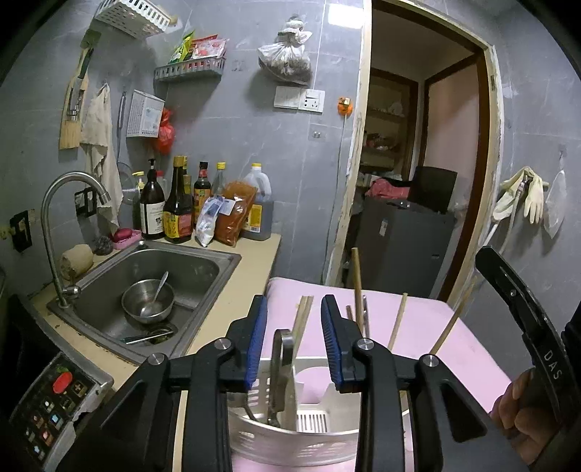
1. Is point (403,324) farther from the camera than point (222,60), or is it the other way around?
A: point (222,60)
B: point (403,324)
A
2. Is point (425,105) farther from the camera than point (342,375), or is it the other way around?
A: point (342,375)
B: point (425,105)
B
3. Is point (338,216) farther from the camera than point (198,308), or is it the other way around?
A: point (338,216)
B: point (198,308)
A
